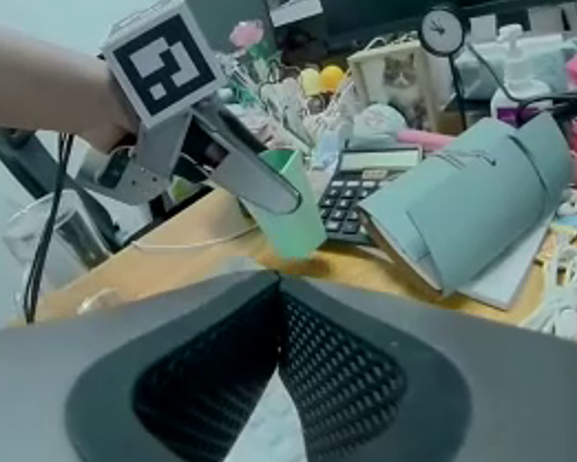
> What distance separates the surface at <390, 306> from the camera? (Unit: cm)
9.6 centimeters
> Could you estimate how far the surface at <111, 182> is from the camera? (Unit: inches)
9.5 inches
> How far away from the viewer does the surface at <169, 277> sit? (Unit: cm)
44.1 centimeters
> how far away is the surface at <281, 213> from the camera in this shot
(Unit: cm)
27.3 centimeters
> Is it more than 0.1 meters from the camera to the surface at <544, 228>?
Yes
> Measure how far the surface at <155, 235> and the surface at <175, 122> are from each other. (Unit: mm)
364 millimeters
